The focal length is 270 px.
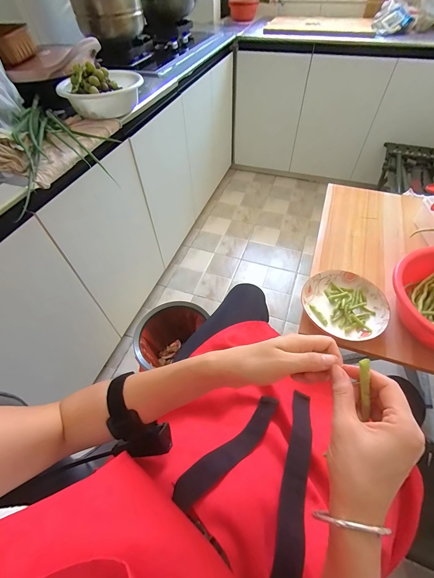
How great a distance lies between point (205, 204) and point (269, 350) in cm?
165.1

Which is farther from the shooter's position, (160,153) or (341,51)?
(341,51)

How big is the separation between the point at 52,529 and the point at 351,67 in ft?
6.949

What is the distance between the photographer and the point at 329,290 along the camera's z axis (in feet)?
2.017

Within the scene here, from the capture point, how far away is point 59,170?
2.111 feet

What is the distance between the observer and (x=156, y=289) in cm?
131.3

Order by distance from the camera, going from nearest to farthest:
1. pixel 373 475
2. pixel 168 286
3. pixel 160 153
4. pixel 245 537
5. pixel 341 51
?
1. pixel 373 475
2. pixel 245 537
3. pixel 160 153
4. pixel 168 286
5. pixel 341 51

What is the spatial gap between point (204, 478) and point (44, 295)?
30.12 inches

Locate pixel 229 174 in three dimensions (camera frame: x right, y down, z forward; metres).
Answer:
(0.095, -0.891, 2.067)

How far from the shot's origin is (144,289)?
1136mm

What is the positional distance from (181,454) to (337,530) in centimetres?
21.5

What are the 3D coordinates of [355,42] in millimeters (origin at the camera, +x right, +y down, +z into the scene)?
(744, -1328, 1427)

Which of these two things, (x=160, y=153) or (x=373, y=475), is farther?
(x=160, y=153)

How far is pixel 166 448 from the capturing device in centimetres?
32.7

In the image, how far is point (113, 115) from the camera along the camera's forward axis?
2.498ft

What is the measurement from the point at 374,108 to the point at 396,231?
126.4 centimetres

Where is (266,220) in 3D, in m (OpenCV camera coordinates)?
(0.306, -0.421, 1.625)

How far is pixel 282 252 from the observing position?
145.0 centimetres

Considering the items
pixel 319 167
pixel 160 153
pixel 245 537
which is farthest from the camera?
pixel 319 167

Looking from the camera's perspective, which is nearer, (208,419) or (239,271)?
(208,419)

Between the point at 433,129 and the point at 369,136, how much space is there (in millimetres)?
313

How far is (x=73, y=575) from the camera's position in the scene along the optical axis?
0.495ft

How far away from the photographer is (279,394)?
47.7cm
